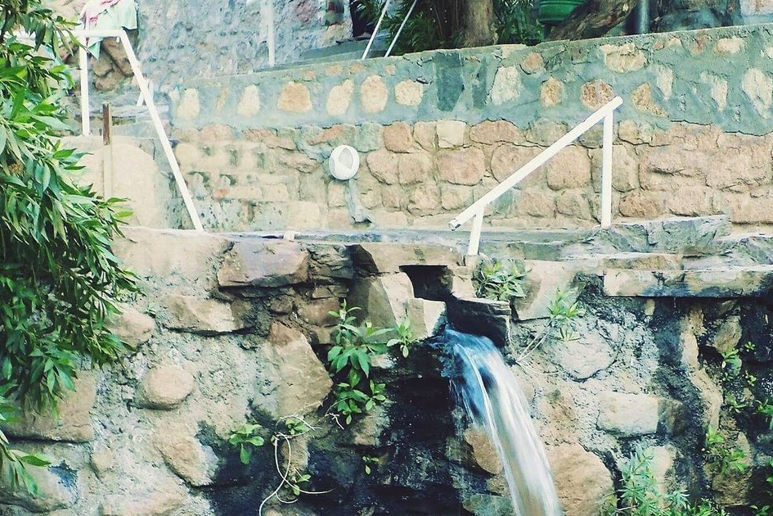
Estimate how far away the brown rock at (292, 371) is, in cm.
442.2
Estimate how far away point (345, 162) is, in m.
7.086
